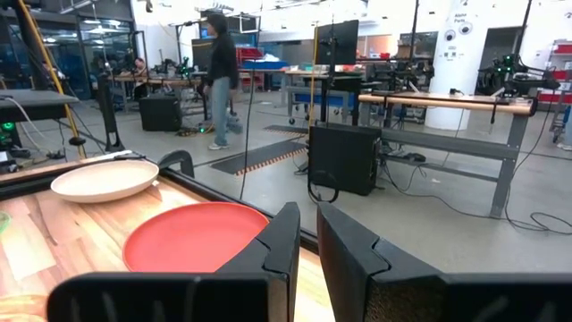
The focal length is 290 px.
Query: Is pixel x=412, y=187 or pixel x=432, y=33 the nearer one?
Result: pixel x=412, y=187
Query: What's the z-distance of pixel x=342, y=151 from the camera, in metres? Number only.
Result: 2.46
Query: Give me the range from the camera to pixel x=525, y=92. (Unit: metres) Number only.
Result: 2.24
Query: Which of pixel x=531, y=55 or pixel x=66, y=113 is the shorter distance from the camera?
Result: pixel x=66, y=113
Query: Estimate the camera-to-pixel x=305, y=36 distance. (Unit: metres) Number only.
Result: 4.65
